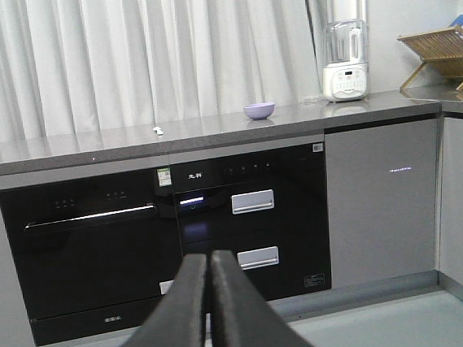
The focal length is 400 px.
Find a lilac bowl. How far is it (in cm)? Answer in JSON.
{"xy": [257, 111], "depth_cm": 161.7}
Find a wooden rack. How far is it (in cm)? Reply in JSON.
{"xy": [447, 49], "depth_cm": 184.9}
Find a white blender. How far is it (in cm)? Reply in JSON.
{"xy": [346, 71], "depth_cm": 183.2}
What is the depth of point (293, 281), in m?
1.64
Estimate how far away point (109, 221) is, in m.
1.44
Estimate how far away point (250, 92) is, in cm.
206.5
